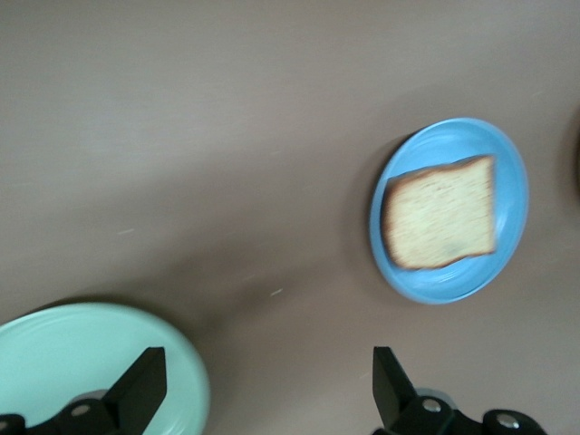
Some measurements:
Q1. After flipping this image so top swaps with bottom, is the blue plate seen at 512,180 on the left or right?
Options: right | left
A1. right

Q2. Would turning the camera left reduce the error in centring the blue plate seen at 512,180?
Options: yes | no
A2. no

